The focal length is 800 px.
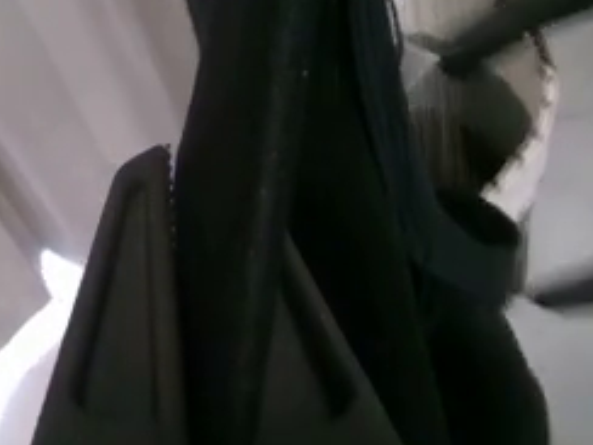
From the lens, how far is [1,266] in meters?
1.211

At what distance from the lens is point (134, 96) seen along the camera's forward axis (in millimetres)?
1243

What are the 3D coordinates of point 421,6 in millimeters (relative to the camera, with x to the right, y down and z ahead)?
(187, -337, 1295)

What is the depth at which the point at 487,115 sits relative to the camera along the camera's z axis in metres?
1.302

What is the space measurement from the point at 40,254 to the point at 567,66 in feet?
3.519

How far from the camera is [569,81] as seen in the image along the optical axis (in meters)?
1.648

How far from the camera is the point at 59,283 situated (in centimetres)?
134.6

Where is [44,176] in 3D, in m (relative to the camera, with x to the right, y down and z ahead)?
(-0.393, -0.072, 1.200)

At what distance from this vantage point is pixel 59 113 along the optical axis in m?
1.152

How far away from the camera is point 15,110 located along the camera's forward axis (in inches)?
42.87

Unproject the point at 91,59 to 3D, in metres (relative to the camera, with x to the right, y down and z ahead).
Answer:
(-0.303, -0.243, 1.142)

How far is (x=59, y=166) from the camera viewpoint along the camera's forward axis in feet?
3.964

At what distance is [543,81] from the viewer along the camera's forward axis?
3.428 ft
